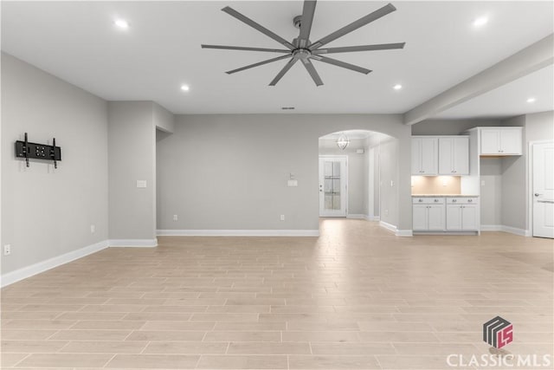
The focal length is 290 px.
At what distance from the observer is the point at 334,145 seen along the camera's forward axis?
10.1 m

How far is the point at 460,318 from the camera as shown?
2.60 metres

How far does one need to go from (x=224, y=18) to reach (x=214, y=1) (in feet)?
0.86

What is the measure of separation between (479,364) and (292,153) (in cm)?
519

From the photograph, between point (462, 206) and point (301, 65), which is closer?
point (301, 65)

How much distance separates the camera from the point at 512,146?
265 inches

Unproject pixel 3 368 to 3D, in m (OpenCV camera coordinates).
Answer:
(-1.81, 1.21, 1.90)

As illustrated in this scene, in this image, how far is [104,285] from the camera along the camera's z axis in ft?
11.3

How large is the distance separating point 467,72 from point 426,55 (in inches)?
40.9

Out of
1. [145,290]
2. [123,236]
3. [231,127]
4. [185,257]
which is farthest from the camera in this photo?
[231,127]

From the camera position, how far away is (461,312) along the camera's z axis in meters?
2.72

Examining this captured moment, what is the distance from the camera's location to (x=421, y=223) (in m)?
6.75

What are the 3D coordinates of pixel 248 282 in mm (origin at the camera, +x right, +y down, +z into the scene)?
(-349, 1201, 3574)

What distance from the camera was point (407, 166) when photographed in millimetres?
6672

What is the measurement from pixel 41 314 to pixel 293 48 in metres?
3.40

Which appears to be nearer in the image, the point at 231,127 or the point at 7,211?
the point at 7,211

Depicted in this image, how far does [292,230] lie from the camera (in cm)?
664

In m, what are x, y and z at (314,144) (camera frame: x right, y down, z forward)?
(0.87, -0.94, 6.63)

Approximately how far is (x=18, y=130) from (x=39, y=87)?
0.72 m

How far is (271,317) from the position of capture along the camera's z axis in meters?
2.62

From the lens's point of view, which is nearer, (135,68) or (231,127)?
(135,68)

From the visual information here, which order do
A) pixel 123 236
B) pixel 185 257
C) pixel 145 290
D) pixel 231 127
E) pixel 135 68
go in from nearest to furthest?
pixel 145 290, pixel 135 68, pixel 185 257, pixel 123 236, pixel 231 127

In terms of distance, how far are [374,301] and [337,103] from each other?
3.96 metres
